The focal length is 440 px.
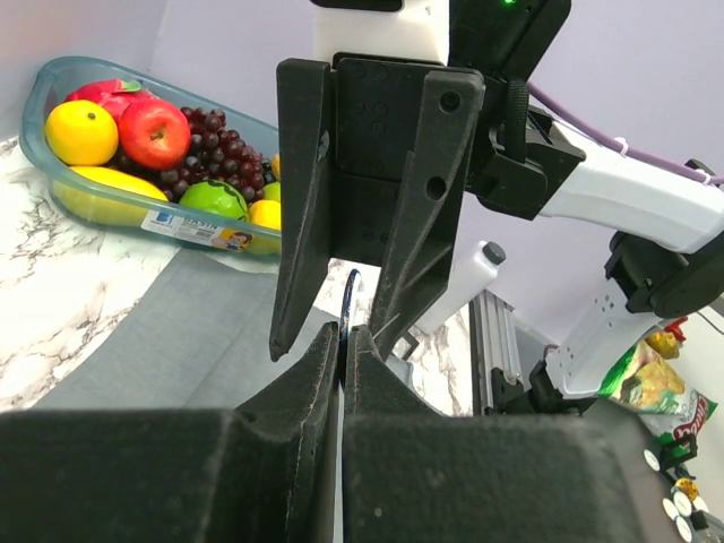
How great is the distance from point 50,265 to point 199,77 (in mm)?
451

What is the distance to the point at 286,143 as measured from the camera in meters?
0.185

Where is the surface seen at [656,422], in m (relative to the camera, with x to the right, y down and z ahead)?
(0.630, 0.314, 0.947)

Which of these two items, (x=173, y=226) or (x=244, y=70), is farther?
(x=244, y=70)

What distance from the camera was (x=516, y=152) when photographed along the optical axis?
0.274 meters

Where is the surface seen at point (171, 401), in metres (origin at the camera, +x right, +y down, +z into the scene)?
(-0.188, 0.120, 0.427)

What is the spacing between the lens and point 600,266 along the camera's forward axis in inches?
33.86

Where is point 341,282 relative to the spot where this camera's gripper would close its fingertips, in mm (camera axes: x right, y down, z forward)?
(-31, -11, 546)

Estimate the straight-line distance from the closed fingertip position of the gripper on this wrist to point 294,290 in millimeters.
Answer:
39

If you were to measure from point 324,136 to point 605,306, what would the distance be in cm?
44.3

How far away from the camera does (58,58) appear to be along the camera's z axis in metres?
0.515

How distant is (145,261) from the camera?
20.17 inches

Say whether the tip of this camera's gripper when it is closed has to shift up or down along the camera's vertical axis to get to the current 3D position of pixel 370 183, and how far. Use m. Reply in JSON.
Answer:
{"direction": "up", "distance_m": 0.063}

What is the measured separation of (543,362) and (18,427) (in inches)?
27.31

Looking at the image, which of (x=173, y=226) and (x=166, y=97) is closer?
(x=173, y=226)

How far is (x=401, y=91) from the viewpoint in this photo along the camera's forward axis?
0.182 meters

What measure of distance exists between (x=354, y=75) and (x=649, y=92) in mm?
685

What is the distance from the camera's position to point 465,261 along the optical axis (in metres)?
0.662

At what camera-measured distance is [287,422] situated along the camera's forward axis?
7.0cm

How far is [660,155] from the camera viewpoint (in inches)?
28.42

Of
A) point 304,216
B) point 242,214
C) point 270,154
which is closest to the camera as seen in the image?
point 304,216

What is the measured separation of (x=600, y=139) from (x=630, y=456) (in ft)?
2.512

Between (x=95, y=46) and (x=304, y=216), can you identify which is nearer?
(x=304, y=216)

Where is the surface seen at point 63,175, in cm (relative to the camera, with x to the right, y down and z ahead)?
(-28.9, -9.7, 42.0)

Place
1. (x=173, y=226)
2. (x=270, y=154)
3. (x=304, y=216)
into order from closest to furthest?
(x=304, y=216), (x=173, y=226), (x=270, y=154)

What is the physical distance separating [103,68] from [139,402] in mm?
427

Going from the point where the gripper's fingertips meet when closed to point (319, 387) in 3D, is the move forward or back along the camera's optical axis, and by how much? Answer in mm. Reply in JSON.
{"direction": "back", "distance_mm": 59}
